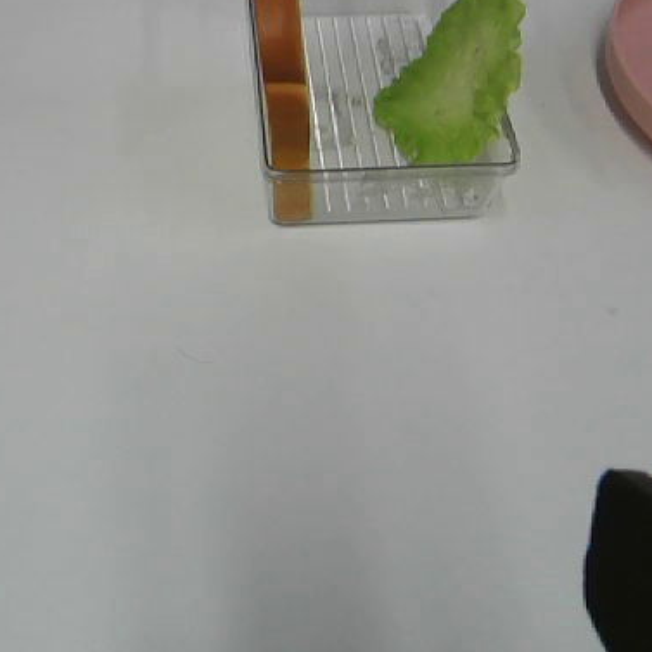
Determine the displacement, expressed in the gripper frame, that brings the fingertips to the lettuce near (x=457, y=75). Right by 12.4 cm / up by 2.5 cm / forward by 40.3 cm
